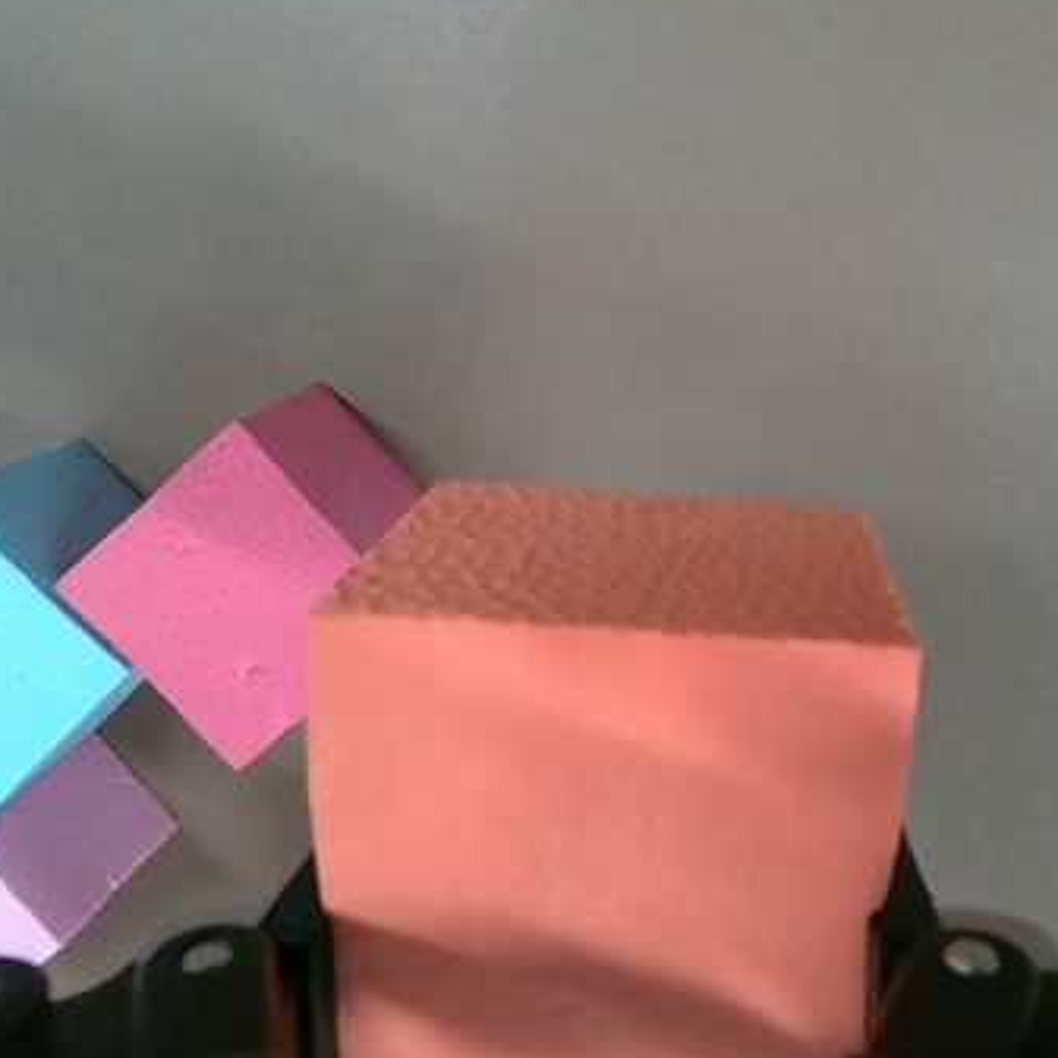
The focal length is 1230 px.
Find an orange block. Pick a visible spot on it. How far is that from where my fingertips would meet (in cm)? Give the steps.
Where the fingertips would meet: at (619, 887), depth ≈ 16.4 cm
Orange block: at (612, 719), depth ≈ 11.4 cm
Ahead = object depth - fingertip depth = 11.4 - 16.4 = -5.0 cm
Right of the fingertips ≈ 0.2 cm
Down from the fingertips ≈ -3.5 cm
Distance = sqrt(ahead^2 + right^2 + down^2) = sqrt((-5.0)^2 + 0.2^2 + (-3.5)^2) = 6.1 cm
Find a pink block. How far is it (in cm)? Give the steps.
Location: (199, 587)
Edges: (148, 678), (388, 460)
Size in the image = sqrt((388 - 148)^2 + (678 - 460)^2) = 324 px
Real size ≈ 7.7 cm
Depth = focal length * real size / size in the image = 1230 * 7.7 / 324 = 29.2 cm
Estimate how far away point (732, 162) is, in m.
0.310
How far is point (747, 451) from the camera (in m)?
0.325
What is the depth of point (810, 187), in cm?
31.0
